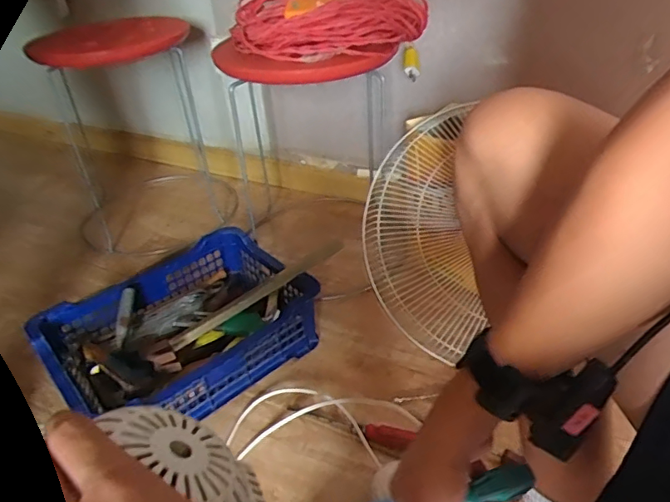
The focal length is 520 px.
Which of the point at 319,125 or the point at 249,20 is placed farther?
the point at 319,125

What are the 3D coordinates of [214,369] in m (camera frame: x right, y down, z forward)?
(-0.164, 0.162, 0.707)

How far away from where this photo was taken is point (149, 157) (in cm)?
151.5

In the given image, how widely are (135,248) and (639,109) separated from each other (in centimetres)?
105.5

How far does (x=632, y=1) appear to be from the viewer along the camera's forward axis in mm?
779

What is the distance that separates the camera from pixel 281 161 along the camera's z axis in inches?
49.46

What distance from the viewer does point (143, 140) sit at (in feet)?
5.005

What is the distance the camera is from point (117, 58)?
0.965 meters

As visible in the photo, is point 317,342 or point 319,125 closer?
point 317,342

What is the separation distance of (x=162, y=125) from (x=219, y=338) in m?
0.880

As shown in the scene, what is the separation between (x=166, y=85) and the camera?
126.0 centimetres

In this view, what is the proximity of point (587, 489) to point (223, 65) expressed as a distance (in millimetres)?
743

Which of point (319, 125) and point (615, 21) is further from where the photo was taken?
point (319, 125)

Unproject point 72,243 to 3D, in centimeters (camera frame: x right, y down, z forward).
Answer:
(-58.1, -1.7, 114.4)

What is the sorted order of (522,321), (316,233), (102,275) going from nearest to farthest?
(522,321)
(102,275)
(316,233)

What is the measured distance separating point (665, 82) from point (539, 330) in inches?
5.91

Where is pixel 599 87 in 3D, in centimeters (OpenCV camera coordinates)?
(43.1, -26.6, 84.2)

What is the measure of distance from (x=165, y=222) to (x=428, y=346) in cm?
72.6

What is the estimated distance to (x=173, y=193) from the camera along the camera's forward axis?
1311 millimetres

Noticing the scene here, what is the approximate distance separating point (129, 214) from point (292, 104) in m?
0.502

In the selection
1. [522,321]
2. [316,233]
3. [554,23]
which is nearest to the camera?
[522,321]

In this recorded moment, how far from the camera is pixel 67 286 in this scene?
1005 millimetres

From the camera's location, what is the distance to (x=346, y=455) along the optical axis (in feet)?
2.239
